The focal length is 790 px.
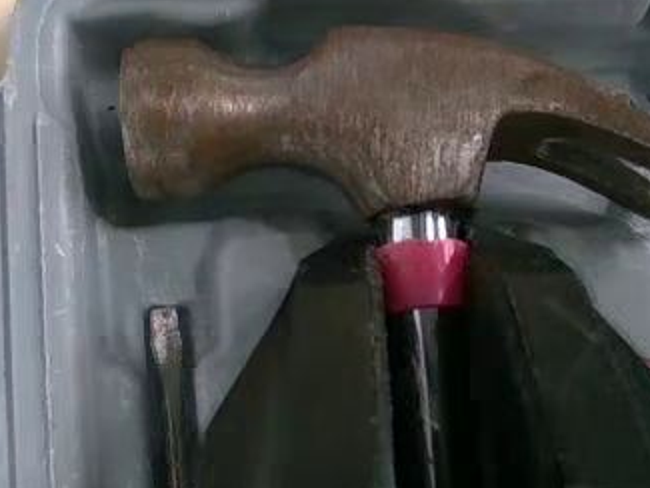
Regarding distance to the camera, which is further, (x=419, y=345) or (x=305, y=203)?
(x=305, y=203)

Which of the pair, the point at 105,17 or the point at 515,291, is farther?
the point at 105,17

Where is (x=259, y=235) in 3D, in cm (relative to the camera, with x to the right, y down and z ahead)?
(-0.9, -0.1, 11.1)

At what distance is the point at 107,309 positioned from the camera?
4.17 inches

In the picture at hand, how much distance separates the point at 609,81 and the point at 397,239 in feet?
0.180

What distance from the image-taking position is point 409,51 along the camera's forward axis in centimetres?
9.5

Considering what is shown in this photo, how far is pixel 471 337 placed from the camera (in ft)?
0.290

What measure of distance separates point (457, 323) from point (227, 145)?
0.034 m

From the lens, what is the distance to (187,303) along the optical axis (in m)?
0.109

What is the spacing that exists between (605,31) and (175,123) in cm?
6.9

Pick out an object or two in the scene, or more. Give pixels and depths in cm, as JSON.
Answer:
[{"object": "hammer", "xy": [383, 117], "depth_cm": 9.4}]

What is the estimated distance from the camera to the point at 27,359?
0.100 meters

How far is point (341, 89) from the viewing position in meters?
0.094

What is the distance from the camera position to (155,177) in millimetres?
94

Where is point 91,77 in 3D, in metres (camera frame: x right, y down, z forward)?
(-0.031, -0.023, 0.106)

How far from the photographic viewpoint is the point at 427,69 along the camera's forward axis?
95 mm
